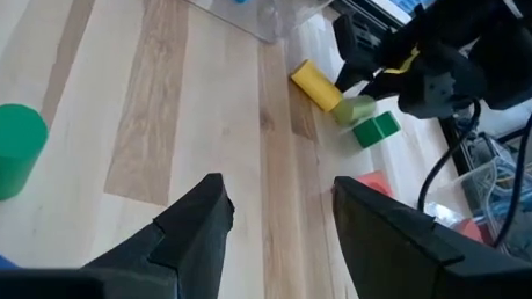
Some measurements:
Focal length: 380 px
If the image were flipped horizontally, which would be further left, the yellow cylinder at (307,77) or the green cylinder at (12,130)?
a: the green cylinder b: the yellow cylinder
=> b
If someone said the camera shows the green cylinder at (12,130) on the gripper's left, would you agree or disagree?
a: agree b: disagree
=> a
Would the camera flash's light be weaker by the time it reached the yellow cylinder at (307,77) than at the green cylinder at (12,130)?
a: no b: yes
=> b
If the gripper was sweeping leftward in the camera view to line up with the yellow cylinder at (307,77) and stopped now, which describes its error, stopped short or overshot?
a: stopped short b: overshot
=> b
